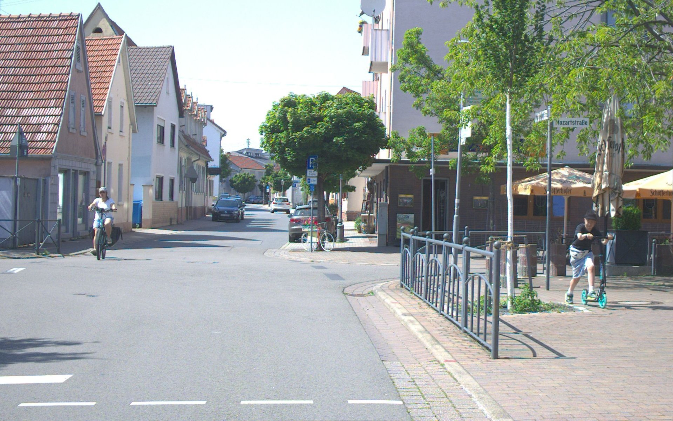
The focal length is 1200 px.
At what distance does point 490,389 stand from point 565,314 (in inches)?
227

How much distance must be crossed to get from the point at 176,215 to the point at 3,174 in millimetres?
28148

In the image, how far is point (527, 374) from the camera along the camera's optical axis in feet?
32.4

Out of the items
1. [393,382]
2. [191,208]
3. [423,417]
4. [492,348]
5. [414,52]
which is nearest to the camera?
[423,417]

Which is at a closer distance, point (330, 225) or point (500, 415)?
point (500, 415)

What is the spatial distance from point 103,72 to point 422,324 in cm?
3440

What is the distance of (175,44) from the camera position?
2423 inches

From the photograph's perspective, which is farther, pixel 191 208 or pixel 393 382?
pixel 191 208

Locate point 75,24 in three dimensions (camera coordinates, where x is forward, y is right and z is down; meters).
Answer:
(40.66, -8.77, -6.12)

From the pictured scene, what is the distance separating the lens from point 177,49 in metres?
61.1

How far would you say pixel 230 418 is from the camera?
7970 mm

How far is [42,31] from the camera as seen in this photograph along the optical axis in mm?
40751

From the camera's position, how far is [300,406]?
335 inches

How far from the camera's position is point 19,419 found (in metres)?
7.98

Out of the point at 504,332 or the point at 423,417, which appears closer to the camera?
the point at 423,417

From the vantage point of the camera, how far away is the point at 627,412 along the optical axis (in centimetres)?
810

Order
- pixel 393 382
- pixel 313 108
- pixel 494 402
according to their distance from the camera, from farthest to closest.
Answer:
pixel 313 108
pixel 393 382
pixel 494 402

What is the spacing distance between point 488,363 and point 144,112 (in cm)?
4143

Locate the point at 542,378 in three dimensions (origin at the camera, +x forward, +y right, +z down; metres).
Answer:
(9.74, 1.69, 1.39)

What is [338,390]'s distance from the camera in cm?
921

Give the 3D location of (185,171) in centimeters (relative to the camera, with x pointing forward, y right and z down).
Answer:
(6472, -801, -188)

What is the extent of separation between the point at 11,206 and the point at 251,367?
24361 millimetres

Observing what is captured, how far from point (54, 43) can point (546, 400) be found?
34.2 metres
